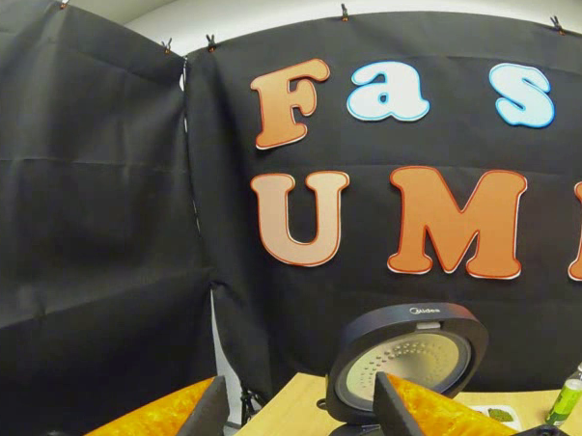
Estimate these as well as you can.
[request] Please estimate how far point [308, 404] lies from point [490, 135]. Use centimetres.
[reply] Looks like 97 cm.
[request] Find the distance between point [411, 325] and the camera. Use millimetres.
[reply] Roughly 320 mm.
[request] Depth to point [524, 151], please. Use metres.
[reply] Around 0.63 m.
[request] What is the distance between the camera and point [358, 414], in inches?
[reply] It's about 15 in away.
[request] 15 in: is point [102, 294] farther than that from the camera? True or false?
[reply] True.
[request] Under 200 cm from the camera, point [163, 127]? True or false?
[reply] True.
